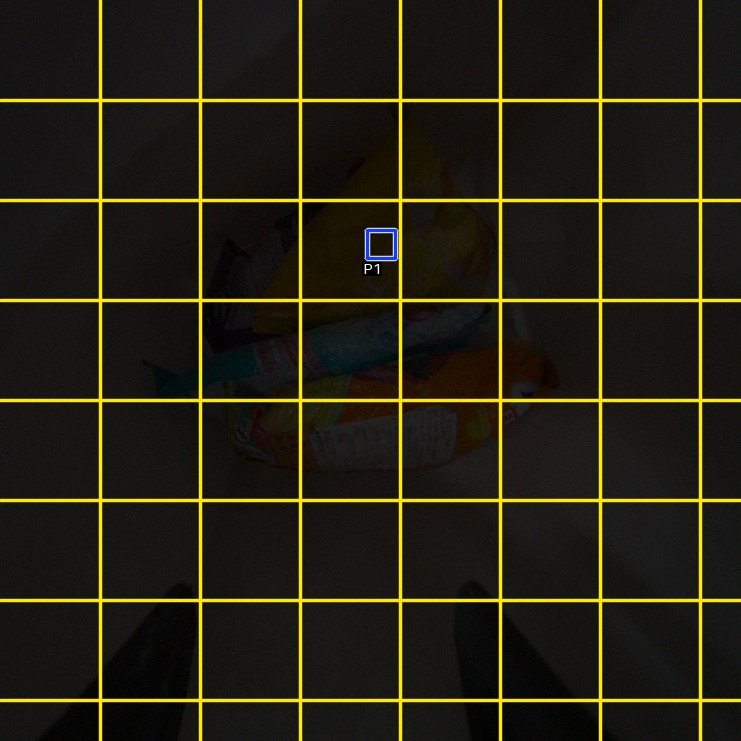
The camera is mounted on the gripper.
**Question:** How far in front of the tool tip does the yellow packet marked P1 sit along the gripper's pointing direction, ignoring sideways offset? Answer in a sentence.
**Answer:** Moving straight along its axis, the tool tip reaches the level of the yellow packet marked P1 after 14.5 centimetres.

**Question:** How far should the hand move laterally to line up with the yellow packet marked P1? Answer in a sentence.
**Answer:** The left-right offset of the yellow packet marked P1 with respect to the end effector is 3.0 centimetres right.

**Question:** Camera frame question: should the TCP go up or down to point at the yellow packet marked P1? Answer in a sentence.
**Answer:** Judging by the wrist camera, the tool tip reaches alignment with the yellow packet marked P1 by moving up.

